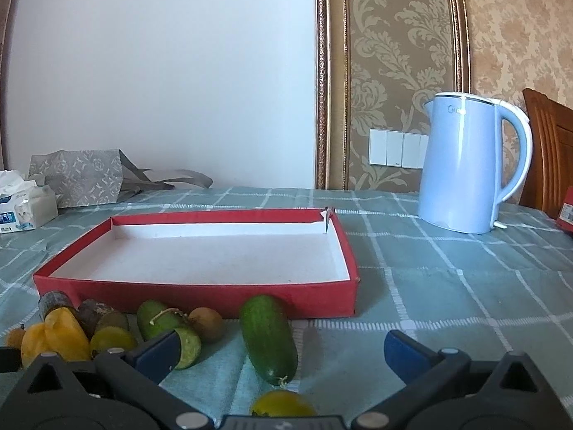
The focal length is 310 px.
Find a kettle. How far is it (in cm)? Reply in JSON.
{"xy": [460, 197], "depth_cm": 44.0}
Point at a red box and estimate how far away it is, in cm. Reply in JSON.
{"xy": [290, 255], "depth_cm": 35.6}
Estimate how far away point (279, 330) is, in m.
0.198
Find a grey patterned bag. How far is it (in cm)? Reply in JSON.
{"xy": [88, 176], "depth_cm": 56.7}
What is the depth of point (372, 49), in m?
0.609
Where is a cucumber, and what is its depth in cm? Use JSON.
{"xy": [265, 324], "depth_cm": 20.1}
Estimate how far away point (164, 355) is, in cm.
10.9
